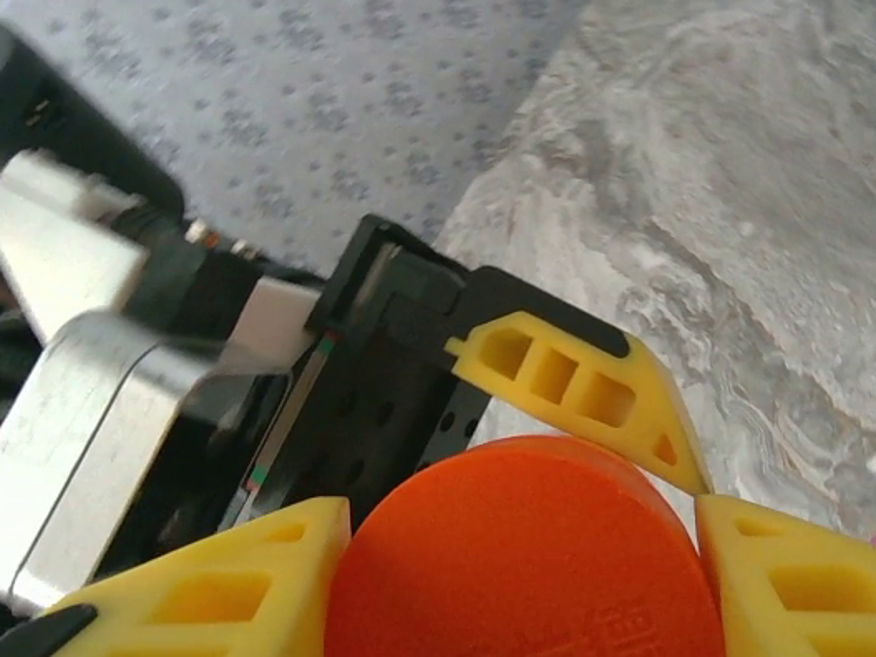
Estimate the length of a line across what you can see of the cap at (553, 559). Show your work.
True size ≈ 4.3 cm
Edges: (342, 559), (699, 559)
Size in the image = 699 - 342 = 357 px
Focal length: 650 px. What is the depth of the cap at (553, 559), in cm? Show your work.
Distance = focal length · true size / size in the image = 650 · 4.3 / 357 = 7.8 cm
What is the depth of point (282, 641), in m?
0.06
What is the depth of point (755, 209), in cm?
44.3
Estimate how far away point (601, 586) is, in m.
0.07
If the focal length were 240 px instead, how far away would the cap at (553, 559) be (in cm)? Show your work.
Distance = focal length · true size / size in the image = 240 · 4.3 / 357 = 2.9 cm
